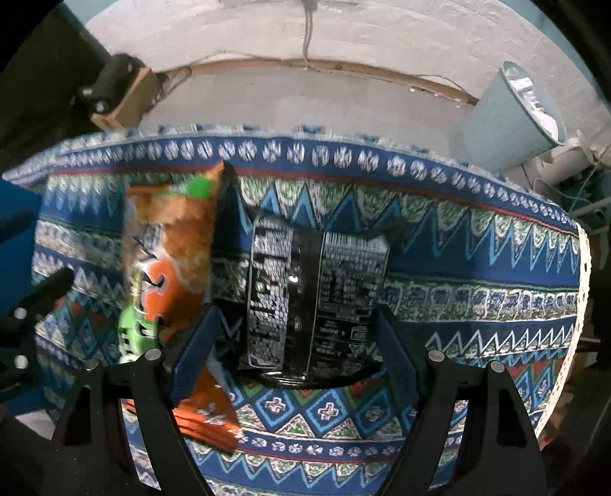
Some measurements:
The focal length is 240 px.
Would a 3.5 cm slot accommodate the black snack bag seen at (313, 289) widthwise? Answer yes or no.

no

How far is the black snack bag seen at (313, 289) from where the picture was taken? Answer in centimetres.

10.5 cm

